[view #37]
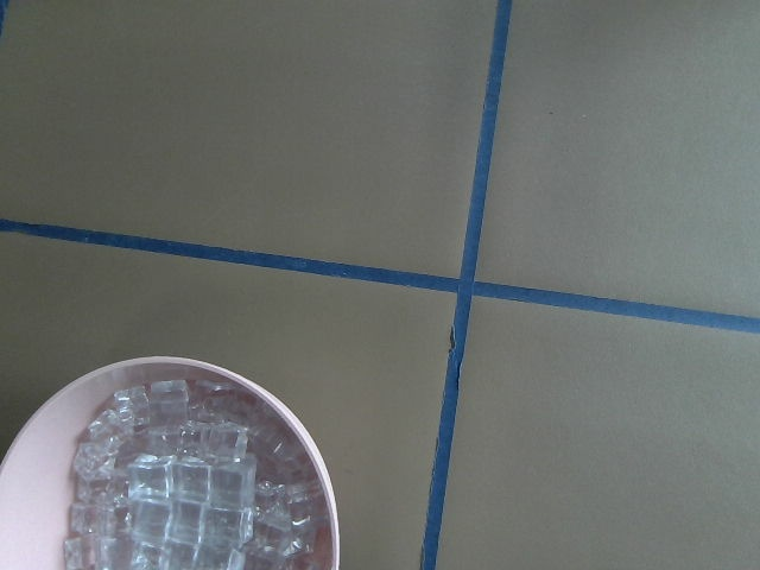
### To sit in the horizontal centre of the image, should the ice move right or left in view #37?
Right

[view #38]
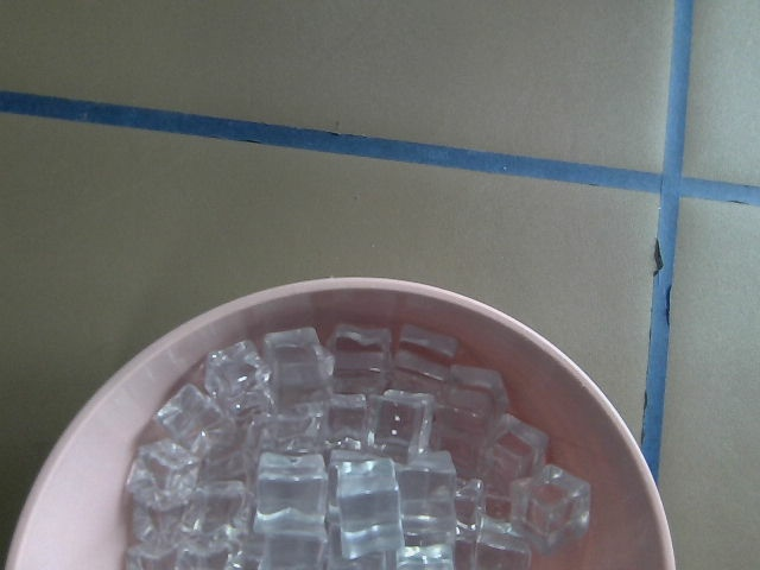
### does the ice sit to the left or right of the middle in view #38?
Right

